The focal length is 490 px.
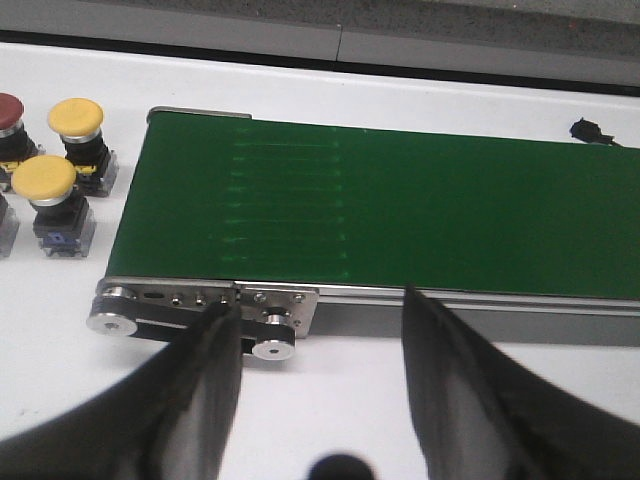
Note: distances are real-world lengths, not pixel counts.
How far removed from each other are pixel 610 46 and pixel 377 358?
0.442 metres

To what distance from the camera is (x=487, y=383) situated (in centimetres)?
7.5

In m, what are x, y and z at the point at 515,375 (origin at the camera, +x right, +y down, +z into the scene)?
(0.030, 0.024, 0.078)

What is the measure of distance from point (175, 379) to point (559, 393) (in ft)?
0.188

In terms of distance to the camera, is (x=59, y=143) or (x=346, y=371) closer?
(x=346, y=371)

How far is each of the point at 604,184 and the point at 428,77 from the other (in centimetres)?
25.2

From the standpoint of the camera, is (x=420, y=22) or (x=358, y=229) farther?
(x=420, y=22)

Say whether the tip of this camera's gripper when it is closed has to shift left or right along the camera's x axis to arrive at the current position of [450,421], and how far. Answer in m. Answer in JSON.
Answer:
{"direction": "right", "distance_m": 0.023}

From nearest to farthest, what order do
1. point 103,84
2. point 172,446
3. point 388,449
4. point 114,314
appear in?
point 172,446 < point 114,314 < point 388,449 < point 103,84

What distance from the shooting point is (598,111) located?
1.905 ft

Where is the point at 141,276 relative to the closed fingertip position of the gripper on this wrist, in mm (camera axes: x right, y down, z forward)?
(-107, 1, 181)

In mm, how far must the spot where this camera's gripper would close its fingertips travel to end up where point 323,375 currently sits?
243

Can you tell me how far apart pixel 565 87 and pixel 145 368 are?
0.633 m

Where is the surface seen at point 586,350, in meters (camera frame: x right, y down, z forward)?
(0.207, 0.102, 0.388)

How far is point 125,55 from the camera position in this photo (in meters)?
0.533

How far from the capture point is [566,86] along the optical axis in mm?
595

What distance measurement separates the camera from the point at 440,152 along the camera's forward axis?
1.308ft

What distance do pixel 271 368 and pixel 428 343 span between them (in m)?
0.265

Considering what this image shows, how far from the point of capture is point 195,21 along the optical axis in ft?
1.698

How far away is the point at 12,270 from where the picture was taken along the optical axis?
0.369m

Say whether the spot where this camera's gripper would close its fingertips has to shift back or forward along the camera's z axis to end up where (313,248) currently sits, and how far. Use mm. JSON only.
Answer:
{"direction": "forward", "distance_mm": 209}

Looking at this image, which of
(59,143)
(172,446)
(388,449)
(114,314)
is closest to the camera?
(172,446)

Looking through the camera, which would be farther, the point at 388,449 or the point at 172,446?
the point at 388,449

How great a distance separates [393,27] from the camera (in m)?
0.525

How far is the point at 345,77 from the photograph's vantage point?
560 mm

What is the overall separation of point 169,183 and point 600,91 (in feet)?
1.728

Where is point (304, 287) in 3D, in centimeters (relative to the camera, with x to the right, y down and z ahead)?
(-1.0, 4.2, 30.8)
